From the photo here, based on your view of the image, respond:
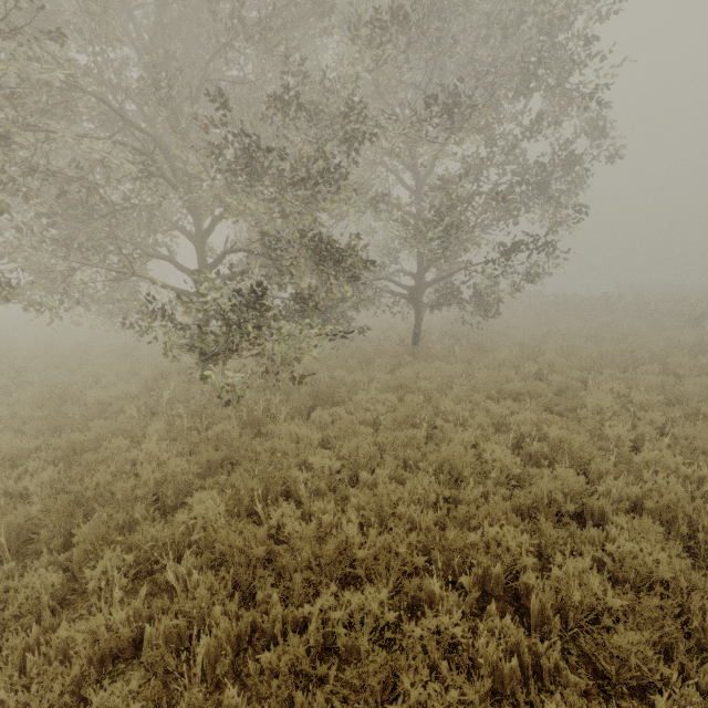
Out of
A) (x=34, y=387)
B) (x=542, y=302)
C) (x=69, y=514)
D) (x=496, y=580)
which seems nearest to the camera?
(x=496, y=580)

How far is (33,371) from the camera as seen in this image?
11.7 m

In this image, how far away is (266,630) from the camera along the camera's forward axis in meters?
3.20

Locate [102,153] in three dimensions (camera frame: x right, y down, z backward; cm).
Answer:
(-434, -346, -610)

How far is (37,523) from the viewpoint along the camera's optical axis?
4.39 meters

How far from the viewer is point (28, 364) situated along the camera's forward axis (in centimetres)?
1257

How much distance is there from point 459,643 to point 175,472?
4161mm

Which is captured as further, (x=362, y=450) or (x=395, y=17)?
(x=395, y=17)

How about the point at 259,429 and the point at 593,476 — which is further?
the point at 259,429

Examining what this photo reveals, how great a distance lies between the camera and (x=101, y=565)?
3.84 metres

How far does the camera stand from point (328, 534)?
4051 mm

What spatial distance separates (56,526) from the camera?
14.1 ft

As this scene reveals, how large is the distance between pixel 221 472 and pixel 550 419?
19.1 ft

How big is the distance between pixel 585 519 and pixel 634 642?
6.89 feet

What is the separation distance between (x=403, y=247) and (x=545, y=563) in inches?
547

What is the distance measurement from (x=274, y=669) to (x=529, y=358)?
38.4ft

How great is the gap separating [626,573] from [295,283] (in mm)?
6825

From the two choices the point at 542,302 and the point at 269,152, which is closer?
the point at 269,152

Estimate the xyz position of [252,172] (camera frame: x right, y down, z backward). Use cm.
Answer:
(-175, -314, -612)

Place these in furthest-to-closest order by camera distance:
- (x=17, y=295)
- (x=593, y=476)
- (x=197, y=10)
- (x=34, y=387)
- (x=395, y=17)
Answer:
(x=34, y=387) > (x=197, y=10) > (x=17, y=295) > (x=395, y=17) > (x=593, y=476)

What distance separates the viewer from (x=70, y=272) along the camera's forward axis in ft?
26.2

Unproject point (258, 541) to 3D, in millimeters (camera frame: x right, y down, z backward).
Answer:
(-1049, 2055, -3879)

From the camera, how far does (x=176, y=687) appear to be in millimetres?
2701
